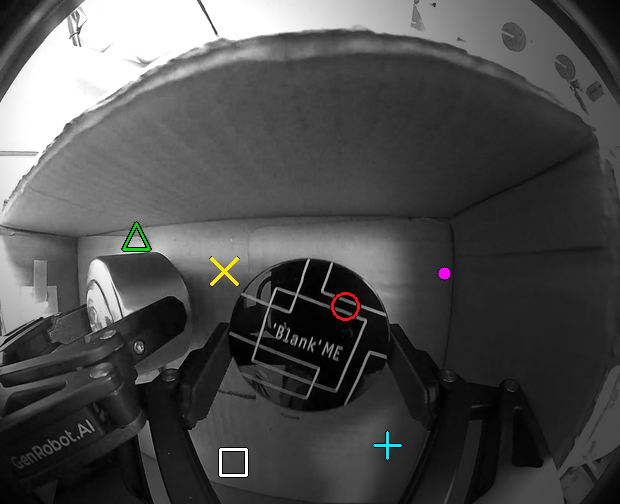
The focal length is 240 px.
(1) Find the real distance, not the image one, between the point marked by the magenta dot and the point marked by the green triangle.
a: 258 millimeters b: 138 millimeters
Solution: a: 258 millimeters
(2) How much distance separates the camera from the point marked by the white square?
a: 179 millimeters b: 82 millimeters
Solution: a: 179 millimeters
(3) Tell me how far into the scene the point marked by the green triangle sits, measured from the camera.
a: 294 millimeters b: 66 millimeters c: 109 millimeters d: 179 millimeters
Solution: d: 179 millimeters
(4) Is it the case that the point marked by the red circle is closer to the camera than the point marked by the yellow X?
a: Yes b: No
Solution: a: Yes
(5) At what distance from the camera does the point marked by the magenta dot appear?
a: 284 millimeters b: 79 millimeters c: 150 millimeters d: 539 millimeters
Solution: c: 150 millimeters
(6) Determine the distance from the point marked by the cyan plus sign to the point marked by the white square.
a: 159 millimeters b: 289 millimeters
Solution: a: 159 millimeters
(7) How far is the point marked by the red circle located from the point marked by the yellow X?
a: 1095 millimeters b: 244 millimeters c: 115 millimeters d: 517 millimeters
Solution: c: 115 millimeters
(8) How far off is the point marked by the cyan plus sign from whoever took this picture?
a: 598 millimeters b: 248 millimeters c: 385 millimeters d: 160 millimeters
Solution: d: 160 millimeters
